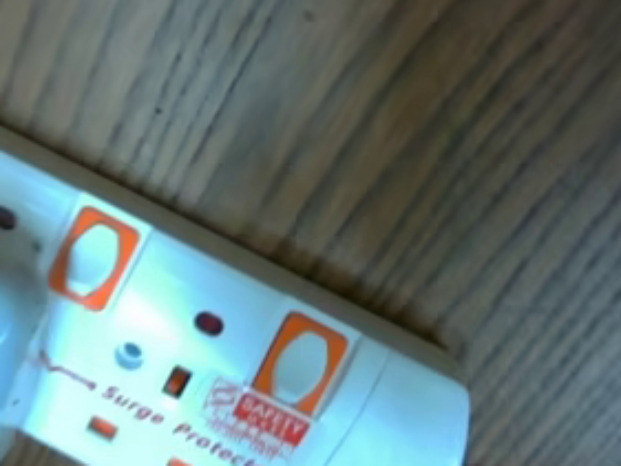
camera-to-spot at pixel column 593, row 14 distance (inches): 6.7
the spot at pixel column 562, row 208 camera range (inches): 7.1
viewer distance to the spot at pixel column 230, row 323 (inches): 6.5
